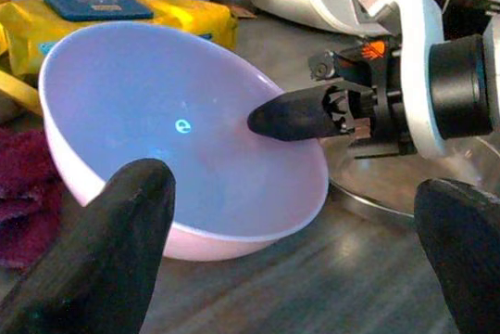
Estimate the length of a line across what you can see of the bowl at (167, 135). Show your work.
Actual size: about 13.1 cm
Opposite edges: (45, 61), (309, 221)
Size in the image = sqrt((309 - 45)^2 + (221 - 61)^2) = 309 px
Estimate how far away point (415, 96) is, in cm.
16.7
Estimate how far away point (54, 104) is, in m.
0.169
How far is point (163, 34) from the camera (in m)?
0.227
